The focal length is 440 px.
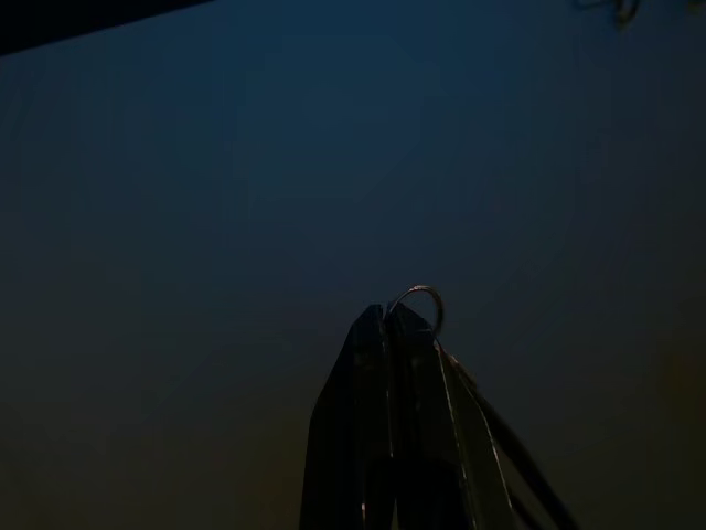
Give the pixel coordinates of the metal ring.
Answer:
[421,300]

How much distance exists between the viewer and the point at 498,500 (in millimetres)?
65

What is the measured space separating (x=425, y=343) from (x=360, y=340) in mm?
14

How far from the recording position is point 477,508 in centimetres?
6.4

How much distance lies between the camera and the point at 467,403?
0.254 feet

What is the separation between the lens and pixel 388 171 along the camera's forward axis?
30.8cm

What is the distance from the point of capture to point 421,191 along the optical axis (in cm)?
31.1

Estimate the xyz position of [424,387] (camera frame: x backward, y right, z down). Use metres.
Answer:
(-0.079, 0.013, 0.020)

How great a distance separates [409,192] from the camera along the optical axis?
311mm

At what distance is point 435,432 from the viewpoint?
0.071 meters

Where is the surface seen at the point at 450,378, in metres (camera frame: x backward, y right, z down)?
(-0.082, 0.018, 0.019)

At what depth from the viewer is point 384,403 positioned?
78 mm
